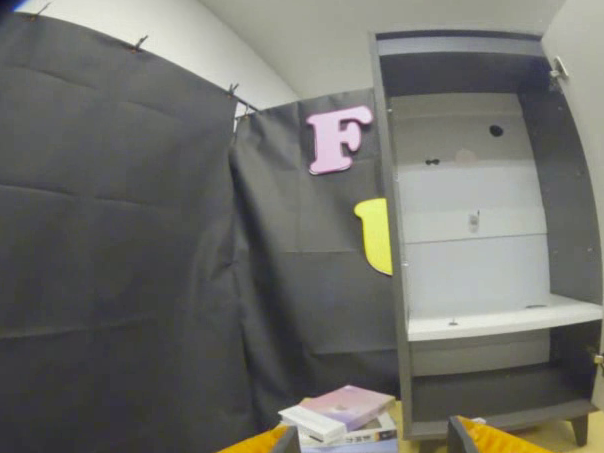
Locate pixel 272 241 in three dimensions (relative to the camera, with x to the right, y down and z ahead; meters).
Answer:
(-0.108, 0.060, 1.156)

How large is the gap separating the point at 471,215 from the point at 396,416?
1.827ft

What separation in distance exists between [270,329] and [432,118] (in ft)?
3.03

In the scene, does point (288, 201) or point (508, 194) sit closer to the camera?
point (508, 194)

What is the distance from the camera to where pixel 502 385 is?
0.47 metres

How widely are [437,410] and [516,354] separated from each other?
0.916ft

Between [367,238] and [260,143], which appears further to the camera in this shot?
[260,143]

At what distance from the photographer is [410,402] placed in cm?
39.6

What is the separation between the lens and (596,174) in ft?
1.08

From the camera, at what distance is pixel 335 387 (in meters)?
0.94

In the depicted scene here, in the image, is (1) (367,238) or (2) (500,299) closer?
(2) (500,299)

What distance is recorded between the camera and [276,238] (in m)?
1.16

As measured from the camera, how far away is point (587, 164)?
35.3 centimetres

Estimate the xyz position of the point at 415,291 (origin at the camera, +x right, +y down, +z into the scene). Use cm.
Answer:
(24.9, 16.3, 66.1)

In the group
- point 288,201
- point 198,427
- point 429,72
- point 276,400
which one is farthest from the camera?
point 288,201

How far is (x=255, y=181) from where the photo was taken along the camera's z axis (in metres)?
1.28

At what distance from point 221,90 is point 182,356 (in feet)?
4.29

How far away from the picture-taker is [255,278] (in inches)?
44.92

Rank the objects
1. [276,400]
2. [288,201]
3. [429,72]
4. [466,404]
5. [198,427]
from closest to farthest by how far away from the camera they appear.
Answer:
[466,404], [429,72], [198,427], [276,400], [288,201]

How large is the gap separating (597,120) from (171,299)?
1.13m

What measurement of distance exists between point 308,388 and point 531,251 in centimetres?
86.0

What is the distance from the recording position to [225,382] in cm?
93.6

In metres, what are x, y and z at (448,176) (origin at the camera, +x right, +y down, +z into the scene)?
(0.338, -0.141, 0.688)
